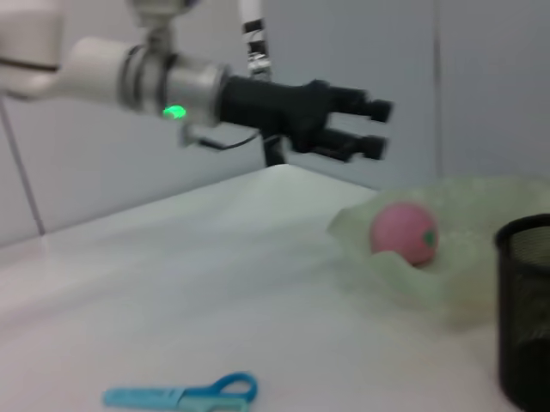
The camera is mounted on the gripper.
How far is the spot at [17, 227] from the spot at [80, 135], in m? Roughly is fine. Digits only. 0.16
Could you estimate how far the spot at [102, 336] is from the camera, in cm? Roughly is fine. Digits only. 49
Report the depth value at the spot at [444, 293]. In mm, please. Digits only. 406
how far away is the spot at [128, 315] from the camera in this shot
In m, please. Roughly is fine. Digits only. 0.52
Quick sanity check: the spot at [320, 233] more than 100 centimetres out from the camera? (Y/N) N
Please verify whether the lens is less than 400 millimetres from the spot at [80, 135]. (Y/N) N
